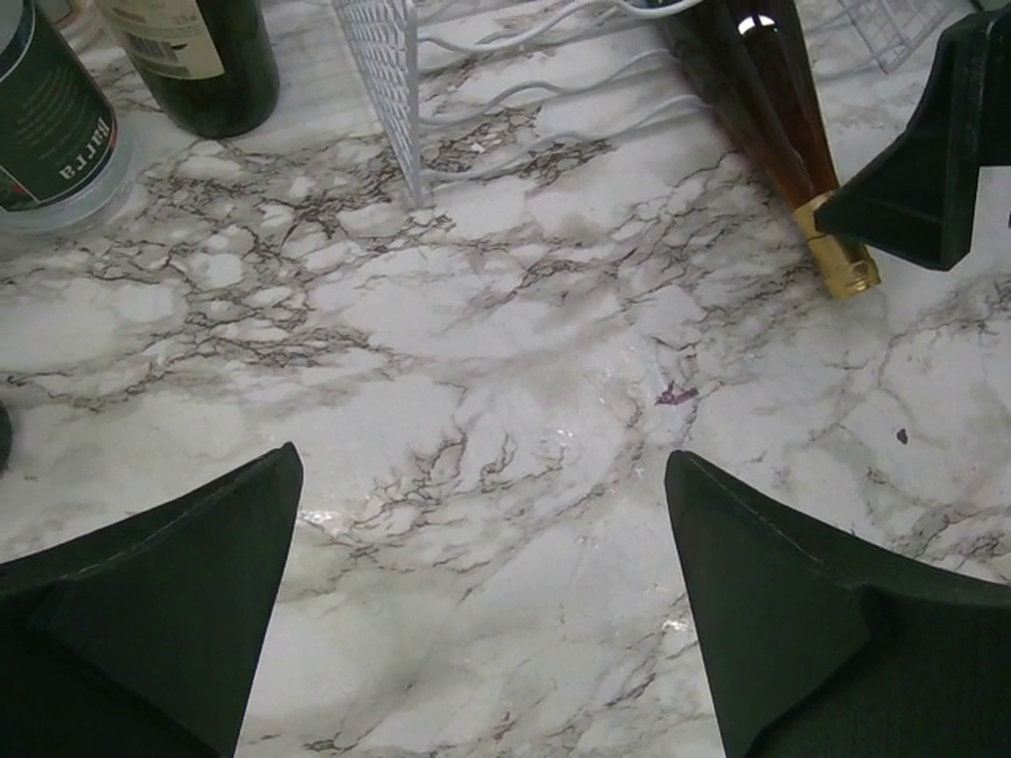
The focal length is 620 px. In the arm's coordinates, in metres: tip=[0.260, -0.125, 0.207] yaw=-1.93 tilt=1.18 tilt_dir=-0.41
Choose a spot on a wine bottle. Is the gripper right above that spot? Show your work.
Wine bottle: at (738, 48)
Spot straight below the gripper: (456, 530)
Gap right in the picture ≈ 0.161 m
Gap up in the picture ≈ 0.279 m
Picture right, in the arm's axes = (cos(yaw), sin(yaw)) = (cos(-1.93), sin(-1.93)) = (-0.352, -0.936)
Picture up, in the arm's axes = (-sin(yaw), cos(yaw)) = (0.936, -0.352)
Move = gap right × picture right + gap up × picture up = 0.161 × (-0.352, -0.936) + 0.279 × (0.936, -0.352) = (0.204, -0.249) m
Goal = tip + move = (0.260, -0.125) + (0.204, -0.249) = (0.464, -0.374) m
Distance to move = √(0.204² + (-0.249)²) = 0.322 m
Lined up (within 0.02 m)? 0.322 ≥ 0.02, so no
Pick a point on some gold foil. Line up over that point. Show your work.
Gold foil: at (847, 267)
Spot straight below the gripper: (456, 530)
Gap right in the picture ≈ 0.228 m
Gap up in the picture ≈ 0.151 m
Picture right, in the arm's axes = (cos(yaw), sin(yaw)) = (cos(-1.93), sin(-1.93)) = (-0.352, -0.936)
Picture up, in the arm's axes = (-sin(yaw), cos(yaw)) = (0.936, -0.352)
Move = gap right × picture right + gap up × picture up = 0.228 × (-0.352, -0.936) + 0.151 × (0.936, -0.352) = (0.061, -0.267) m
Goal = tip + move = (0.260, -0.125) + (0.061, -0.267) = (0.321, -0.392) m
Distance to move = √(0.061² + (-0.267)²) = 0.274 m
Lined up before moving (within 0.02 m)? 0.274 ≥ 0.02, so no
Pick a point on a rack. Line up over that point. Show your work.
Rack: at (479, 86)
Spot straight below the gripper: (456, 530)
Gap right in the picture ≈ 0.008 m
Gap up in the picture ≈ 0.285 m
Picture right, in the arm's axes = (cos(yaw), sin(yaw)) = (cos(-1.93), sin(-1.93)) = (-0.352, -0.936)
Picture up, in the arm's axes = (-sin(yaw), cos(yaw)) = (0.936, -0.352)
Move = gap right × picture right + gap up × picture up = 0.008 × (-0.352, -0.936) + 0.285 × (0.936, -0.352) = (0.264, -0.108) m
Goal = tip + move = (0.260, -0.125) + (0.264, -0.108) = (0.524, -0.233) m
Distance to move = √(0.264² + (-0.108)²) = 0.285 m
Lined up before moving (within 0.02 m)? 0.285 ≥ 0.02, so no
